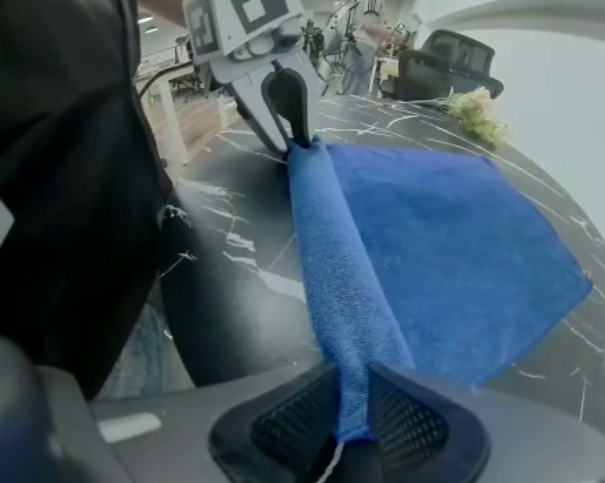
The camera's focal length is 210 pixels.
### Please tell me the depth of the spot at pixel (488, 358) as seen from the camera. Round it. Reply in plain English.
The spot at pixel (488, 358) appears at a camera distance of 4 in.

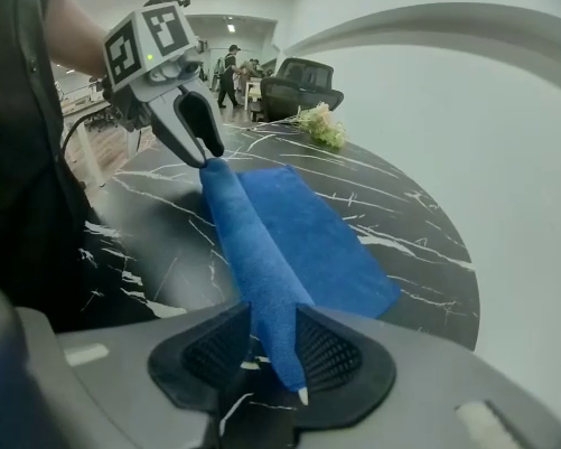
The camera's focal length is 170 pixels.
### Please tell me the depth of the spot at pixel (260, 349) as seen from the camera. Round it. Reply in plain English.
The spot at pixel (260, 349) appears at a camera distance of 5 in.

